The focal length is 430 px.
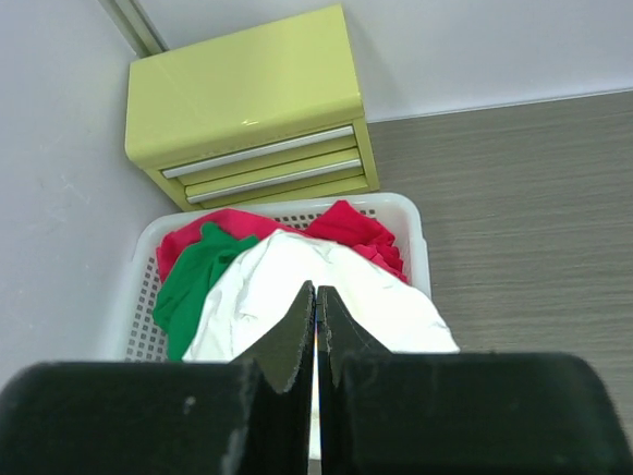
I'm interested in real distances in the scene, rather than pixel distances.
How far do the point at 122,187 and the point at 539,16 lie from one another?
551 millimetres

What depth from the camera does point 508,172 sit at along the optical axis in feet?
1.883

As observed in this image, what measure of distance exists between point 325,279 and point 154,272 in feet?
0.835

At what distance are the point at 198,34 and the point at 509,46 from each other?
0.410 metres

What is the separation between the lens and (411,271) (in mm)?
433

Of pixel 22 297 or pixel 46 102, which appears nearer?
pixel 22 297

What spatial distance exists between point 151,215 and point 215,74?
0.202 metres

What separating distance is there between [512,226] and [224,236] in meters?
0.358

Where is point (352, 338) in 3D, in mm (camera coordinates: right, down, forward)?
(8, 22, 95)

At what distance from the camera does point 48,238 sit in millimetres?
411

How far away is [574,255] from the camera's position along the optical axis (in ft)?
1.641

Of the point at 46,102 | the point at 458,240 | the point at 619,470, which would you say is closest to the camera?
the point at 619,470

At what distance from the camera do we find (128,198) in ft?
1.729

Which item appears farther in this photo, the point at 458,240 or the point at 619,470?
the point at 458,240

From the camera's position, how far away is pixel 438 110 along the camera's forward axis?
0.650 m

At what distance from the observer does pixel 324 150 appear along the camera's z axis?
0.545 m

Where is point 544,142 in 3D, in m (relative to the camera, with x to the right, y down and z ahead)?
(0.316, -0.132, 0.582)

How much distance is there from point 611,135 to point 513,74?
0.155 m

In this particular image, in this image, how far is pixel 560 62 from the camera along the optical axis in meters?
0.569

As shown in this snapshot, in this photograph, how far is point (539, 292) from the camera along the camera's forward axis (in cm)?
49.0

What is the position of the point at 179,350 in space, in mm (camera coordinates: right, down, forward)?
(-153, 126, 481)

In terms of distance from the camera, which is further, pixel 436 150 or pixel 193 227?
pixel 436 150

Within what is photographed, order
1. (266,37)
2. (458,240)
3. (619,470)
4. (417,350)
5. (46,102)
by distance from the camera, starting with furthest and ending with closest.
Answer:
(458,240) > (266,37) > (46,102) > (417,350) > (619,470)
